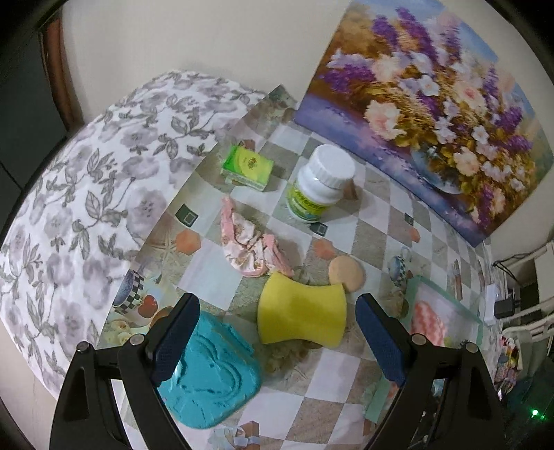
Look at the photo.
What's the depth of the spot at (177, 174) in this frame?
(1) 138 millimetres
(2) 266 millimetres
2
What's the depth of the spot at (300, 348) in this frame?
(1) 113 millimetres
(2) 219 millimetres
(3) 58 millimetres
2
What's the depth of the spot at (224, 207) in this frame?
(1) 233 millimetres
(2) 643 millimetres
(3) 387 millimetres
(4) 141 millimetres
1
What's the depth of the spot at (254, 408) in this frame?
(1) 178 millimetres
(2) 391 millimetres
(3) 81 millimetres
1
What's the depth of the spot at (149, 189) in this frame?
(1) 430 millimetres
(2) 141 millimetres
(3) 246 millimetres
3
